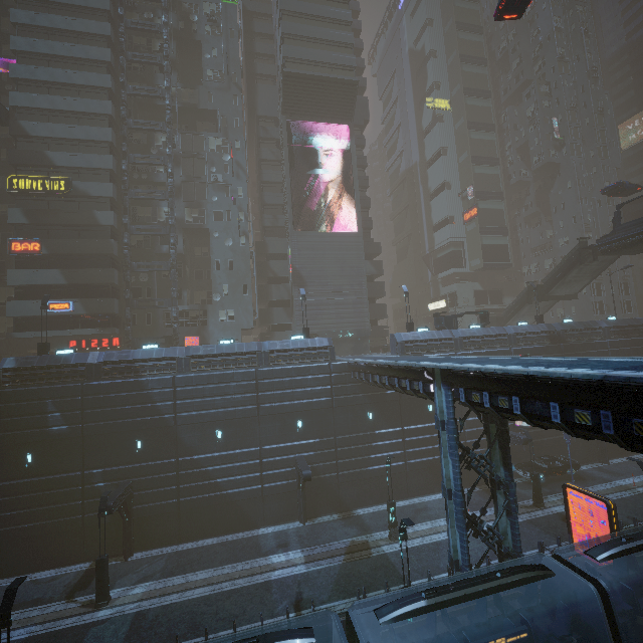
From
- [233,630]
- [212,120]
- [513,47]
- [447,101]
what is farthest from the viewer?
[513,47]

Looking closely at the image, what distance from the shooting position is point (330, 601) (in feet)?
55.2

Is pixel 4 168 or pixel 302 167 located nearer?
pixel 4 168

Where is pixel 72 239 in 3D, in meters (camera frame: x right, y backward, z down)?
(-24.60, -31.81, -8.10)

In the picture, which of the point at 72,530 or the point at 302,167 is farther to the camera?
the point at 302,167

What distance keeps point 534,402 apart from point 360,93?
52.3 m

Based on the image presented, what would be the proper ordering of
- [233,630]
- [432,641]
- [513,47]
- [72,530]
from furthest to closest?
1. [513,47]
2. [72,530]
3. [233,630]
4. [432,641]

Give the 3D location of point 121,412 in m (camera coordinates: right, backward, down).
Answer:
(-14.23, -22.83, 6.46)

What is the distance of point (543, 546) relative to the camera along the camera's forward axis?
59.8 feet

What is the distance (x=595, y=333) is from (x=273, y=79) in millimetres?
50115

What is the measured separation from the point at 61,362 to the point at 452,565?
26.9m

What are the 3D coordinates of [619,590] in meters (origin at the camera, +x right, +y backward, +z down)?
(11.30, -12.20, 10.19)

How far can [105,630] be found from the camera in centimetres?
1598

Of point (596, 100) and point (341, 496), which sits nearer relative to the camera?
point (341, 496)

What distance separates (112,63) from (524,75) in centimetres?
6780

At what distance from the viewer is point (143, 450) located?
75.8 feet

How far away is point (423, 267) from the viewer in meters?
61.9

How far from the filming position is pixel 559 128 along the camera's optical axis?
182 ft

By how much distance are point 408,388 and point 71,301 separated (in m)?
32.5

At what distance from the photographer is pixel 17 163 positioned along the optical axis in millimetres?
31375

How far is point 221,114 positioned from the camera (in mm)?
39531

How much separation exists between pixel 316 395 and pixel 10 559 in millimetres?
22467

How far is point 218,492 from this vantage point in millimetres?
23812
